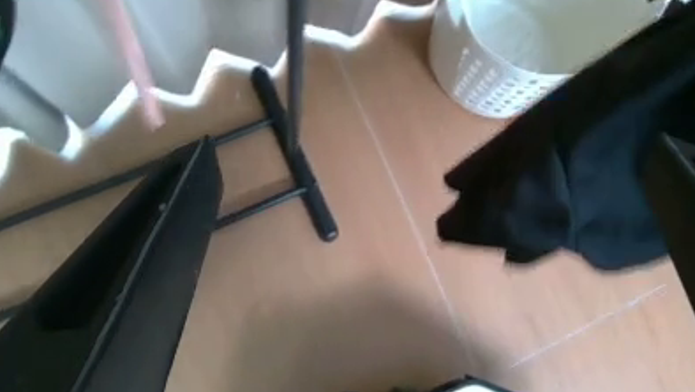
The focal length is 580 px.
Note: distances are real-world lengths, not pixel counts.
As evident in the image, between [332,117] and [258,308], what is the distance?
0.432 meters

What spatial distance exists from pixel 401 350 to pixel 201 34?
703 mm

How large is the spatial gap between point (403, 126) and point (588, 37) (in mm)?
466

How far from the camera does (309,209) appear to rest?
1194 millimetres

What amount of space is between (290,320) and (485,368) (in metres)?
0.407

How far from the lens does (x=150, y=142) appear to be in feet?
3.990

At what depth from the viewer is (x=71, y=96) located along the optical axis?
1.036m

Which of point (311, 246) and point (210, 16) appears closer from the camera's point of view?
point (210, 16)

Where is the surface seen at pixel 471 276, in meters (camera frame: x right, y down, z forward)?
(0.264, 0.169, 1.205)

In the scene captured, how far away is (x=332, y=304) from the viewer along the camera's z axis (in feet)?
3.837

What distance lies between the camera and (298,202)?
1216 millimetres

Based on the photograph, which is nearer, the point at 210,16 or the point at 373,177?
the point at 210,16

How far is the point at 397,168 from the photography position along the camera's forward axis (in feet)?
4.101

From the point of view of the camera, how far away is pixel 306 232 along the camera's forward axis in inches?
47.31

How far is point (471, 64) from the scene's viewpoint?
42.34 inches

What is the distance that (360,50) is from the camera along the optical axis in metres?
1.319

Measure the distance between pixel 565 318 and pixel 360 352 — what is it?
44.1 cm

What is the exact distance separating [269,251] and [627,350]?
78.3 cm

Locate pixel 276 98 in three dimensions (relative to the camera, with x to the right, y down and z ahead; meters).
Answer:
(-0.151, -0.211, 1.245)

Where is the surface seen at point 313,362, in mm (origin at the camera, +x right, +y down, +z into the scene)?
(-65, 323, 1139)
